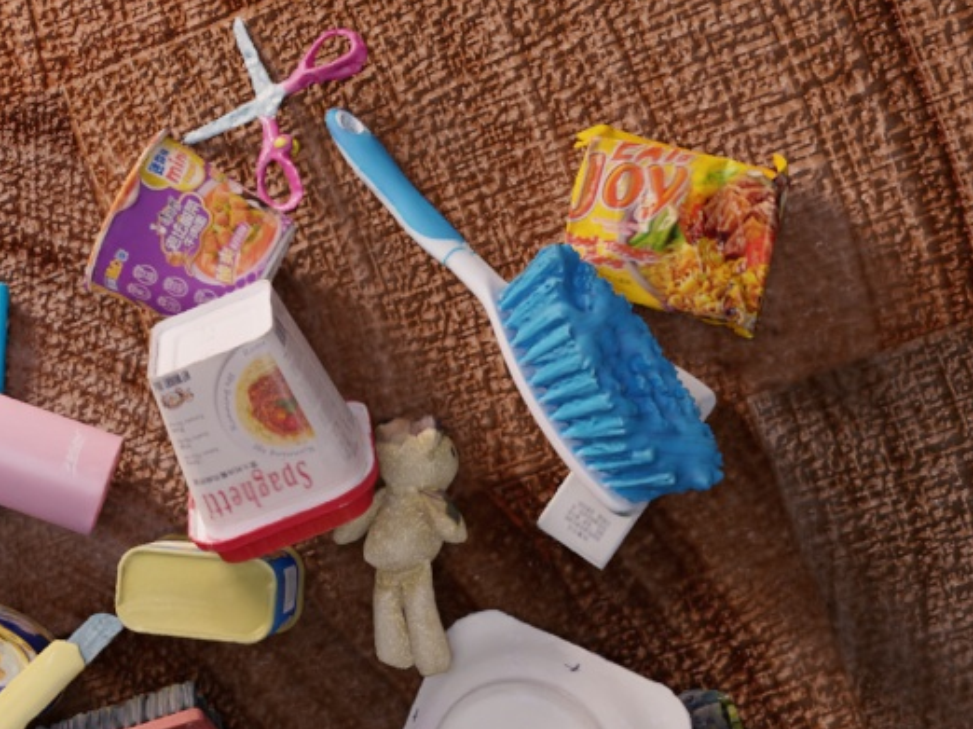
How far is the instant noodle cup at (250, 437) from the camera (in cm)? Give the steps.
Edge pixels: (232, 291), (296, 544)
Physical size ≈ 15.0 cm
Size in the image = √((296 − 232)² + (544 − 291)²) = 261 px
Focal length ≈ 1710 px
Depth = focal length × physical size ÷ size in the image = 1710 × 15.0 ÷ 261 = 98.3 cm
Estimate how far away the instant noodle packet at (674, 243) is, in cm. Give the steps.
Edge pixels: (568, 213), (774, 247)
Physical size ≈ 12.2 cm
Size in the image = √((774 − 568)² + (247 − 213)²) = 209 px
Depth = focal length × physical size ÷ size in the image = 1710 × 12.2 ÷ 209 = 99.8 cm
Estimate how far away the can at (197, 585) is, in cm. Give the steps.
Edge pixels: (116, 581), (302, 600)
Physical size ≈ 11.3 cm
Size in the image = √((302 − 116)² + (600 − 581)²) = 187 px
Depth = focal length × physical size ÷ size in the image = 1710 × 11.3 ÷ 187 = 103.3 cm
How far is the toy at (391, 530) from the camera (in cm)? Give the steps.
Edge pixels: (426, 415), (392, 666)
Physical size ≈ 15.2 cm
Size in the image = √((426 − 392)² + (666 − 415)²) = 253 px
Depth = focal length × physical size ÷ size in the image = 1710 × 15.2 ÷ 253 = 102.7 cm
